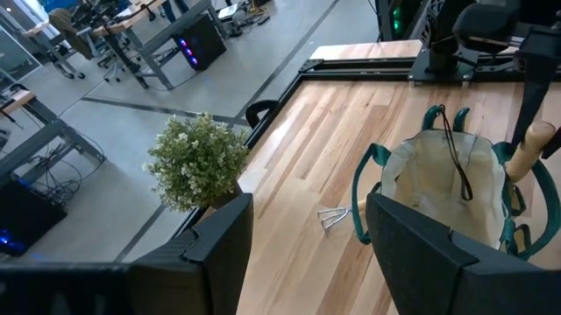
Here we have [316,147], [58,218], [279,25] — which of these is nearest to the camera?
[316,147]

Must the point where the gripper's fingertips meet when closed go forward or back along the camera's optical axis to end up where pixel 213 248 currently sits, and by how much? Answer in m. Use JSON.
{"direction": "back", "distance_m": 0.044}

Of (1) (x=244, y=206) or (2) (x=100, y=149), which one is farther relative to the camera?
(2) (x=100, y=149)

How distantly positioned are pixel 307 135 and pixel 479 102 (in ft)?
1.17

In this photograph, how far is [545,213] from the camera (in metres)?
0.39

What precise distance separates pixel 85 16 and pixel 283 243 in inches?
137.28

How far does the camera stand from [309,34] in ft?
9.23

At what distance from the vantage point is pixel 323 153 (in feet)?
2.03

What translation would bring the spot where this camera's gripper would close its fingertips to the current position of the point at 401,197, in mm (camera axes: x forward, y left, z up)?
(266, -149, -31)

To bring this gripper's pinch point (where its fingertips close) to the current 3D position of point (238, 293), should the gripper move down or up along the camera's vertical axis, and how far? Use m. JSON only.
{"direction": "down", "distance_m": 0.023}

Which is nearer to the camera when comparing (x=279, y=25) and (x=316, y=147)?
(x=316, y=147)

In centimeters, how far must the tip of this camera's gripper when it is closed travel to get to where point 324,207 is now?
42.7

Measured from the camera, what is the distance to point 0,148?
234.9 cm

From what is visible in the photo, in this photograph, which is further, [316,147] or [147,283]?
[316,147]

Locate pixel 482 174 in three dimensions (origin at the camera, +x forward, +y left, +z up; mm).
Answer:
(322, -229, -17)

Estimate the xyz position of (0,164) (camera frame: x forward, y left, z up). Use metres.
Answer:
(2.084, 2.092, -0.039)

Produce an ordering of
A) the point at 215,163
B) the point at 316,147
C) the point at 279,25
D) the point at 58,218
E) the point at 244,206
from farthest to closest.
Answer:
the point at 279,25, the point at 58,218, the point at 316,147, the point at 215,163, the point at 244,206

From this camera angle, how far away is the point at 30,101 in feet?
7.11

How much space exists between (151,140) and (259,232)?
234.4 centimetres

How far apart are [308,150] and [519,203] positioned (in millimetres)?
398

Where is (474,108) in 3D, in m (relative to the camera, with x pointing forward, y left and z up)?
(0.551, -0.377, 0.101)

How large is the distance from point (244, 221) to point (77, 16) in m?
3.79

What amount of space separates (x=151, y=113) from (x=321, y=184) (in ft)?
9.21

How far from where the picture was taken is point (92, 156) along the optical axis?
8.660 feet

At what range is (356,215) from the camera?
33.3 cm

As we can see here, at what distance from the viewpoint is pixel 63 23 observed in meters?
3.05

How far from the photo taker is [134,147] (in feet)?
8.47
